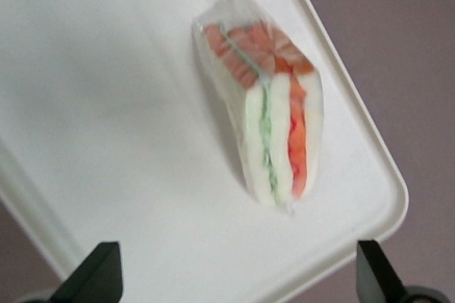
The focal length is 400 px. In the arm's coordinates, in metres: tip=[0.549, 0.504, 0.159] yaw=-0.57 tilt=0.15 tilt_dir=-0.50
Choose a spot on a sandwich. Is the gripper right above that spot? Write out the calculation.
Sandwich: pixel (272, 118)
Where the gripper would land: (225, 150)
Gap right in the picture ≈ 0.025 m
Gap up in the picture ≈ 0.036 m
Picture right, in the arm's axes = (cos(yaw), sin(yaw)) = (cos(-0.57), sin(-0.57)) = (0.842, -0.540)
Picture up, in the arm's axes = (-sin(yaw), cos(yaw)) = (0.540, 0.842)
Move = gap right * picture right + gap up * picture up = 0.025 * (0.842, -0.540) + 0.036 * (0.540, 0.842) = (0.040, 0.017) m
Goal = tip + move = (0.549, 0.504) + (0.040, 0.017) = (0.589, 0.521) m
Distance to move = sqrt(0.040^2 + 0.017^2) = 0.043 m
Lined up (within 0.02 m)? 0.043 >= 0.02, so no
